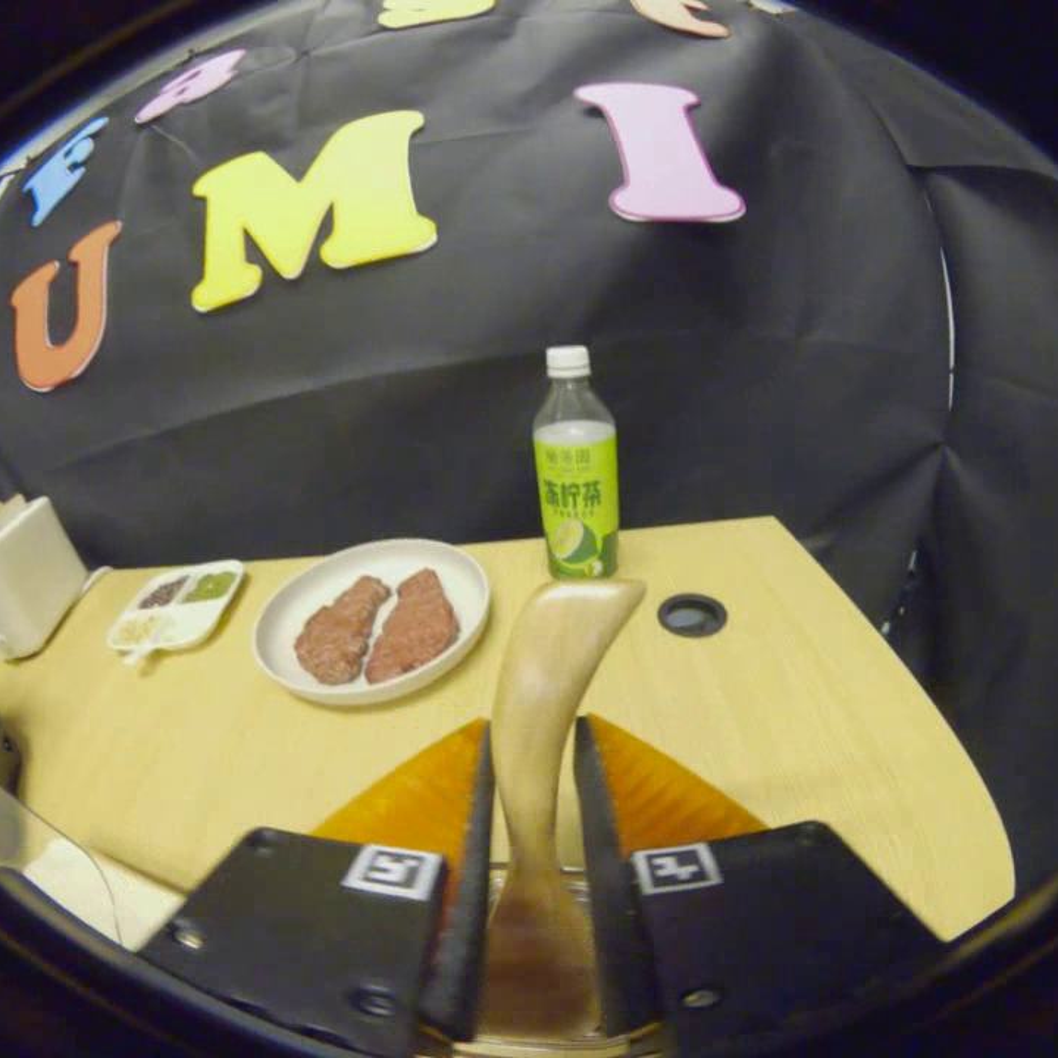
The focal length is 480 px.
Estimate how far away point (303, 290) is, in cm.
50.0
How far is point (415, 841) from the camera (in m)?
0.076
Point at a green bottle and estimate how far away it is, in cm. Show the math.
Location: (575, 428)
Edge pixels: (537, 463), (616, 460)
Apparent size = √((616 - 537)² + (463 - 460)²) = 79 px
True size ≈ 6.1 cm
Distance from the camera = focal length × true size / apparent size = 480 × 6.1 / 79 = 37.1 cm
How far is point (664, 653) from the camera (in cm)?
32.8
